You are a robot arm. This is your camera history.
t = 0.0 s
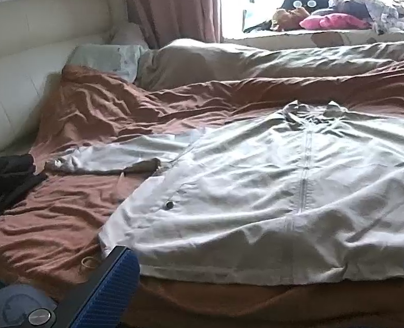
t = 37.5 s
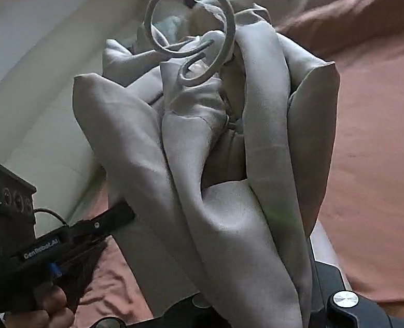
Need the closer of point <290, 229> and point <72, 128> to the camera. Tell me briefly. That would be point <290, 229>.
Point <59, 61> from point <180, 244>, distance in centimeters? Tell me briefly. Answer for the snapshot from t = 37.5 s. They're about 148.0cm apart.
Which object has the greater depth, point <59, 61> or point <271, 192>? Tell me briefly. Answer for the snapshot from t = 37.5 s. It would be point <59, 61>.
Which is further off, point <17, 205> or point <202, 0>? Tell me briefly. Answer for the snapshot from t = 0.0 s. My answer is point <202, 0>.
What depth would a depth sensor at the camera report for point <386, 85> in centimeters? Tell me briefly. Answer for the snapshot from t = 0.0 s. About 95.9cm.
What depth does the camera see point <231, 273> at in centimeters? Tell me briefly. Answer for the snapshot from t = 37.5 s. Approximately 7.1cm.
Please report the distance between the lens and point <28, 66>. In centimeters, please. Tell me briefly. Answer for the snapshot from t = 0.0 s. Point <28, 66> sits about 104.7cm away.
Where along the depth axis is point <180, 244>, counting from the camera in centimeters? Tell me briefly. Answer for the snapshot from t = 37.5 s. The depth is 7.6cm.
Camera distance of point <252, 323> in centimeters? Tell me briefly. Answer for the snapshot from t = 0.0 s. Around 36.3cm.
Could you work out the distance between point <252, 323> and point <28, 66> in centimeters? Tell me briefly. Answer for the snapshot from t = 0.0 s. 114.2cm
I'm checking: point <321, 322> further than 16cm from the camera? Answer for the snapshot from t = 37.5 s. Nope
